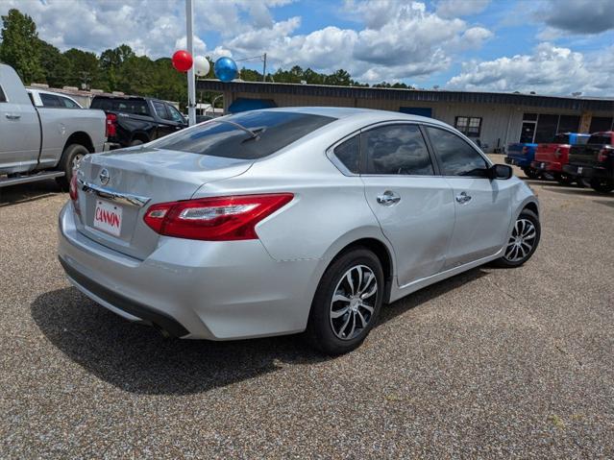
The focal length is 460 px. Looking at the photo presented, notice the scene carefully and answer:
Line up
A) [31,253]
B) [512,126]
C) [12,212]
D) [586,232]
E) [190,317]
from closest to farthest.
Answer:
[190,317] < [31,253] < [12,212] < [586,232] < [512,126]

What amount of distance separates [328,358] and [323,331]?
0.27 metres

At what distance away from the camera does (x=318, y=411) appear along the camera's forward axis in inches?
94.8

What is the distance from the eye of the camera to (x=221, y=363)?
2803 mm

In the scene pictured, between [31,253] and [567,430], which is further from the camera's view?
[31,253]

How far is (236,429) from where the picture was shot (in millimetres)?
2219

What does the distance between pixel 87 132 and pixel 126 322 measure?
562 cm

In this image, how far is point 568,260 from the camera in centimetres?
564

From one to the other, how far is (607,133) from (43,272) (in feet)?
47.7

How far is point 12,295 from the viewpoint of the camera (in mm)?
3578

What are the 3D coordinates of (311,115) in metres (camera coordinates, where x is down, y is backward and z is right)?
(-0.83, -3.29, 0.03)

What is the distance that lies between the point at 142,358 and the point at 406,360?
5.48ft

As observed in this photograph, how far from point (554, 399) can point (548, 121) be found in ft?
107

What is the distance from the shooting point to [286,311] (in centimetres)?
254

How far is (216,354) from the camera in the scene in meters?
2.90

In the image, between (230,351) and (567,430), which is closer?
(567,430)

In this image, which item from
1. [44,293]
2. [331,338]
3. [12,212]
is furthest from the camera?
[12,212]

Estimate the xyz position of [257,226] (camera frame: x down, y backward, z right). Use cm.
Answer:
(-2, -233, -25)

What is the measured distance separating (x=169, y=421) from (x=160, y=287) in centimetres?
66

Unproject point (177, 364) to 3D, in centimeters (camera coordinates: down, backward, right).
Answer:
(81, -276, -78)

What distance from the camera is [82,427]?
85.0 inches

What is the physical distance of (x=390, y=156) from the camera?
10.6ft

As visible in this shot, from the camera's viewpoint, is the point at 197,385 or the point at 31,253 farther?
the point at 31,253
